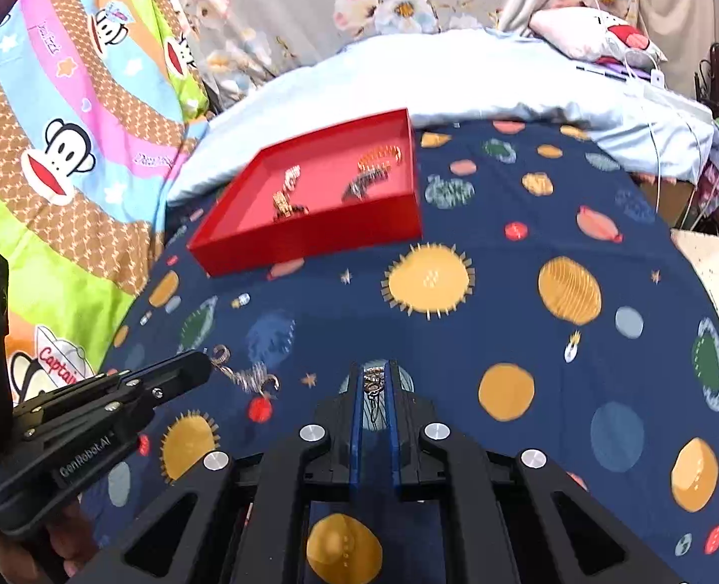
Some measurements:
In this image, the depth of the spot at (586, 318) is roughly 17 centimetres.
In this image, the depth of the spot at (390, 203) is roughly 24 centimetres.
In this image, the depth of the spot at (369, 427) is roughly 17 centimetres.
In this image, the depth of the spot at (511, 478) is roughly 6 centimetres.
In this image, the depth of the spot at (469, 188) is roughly 29 centimetres.
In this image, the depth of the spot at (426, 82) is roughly 50 centimetres.
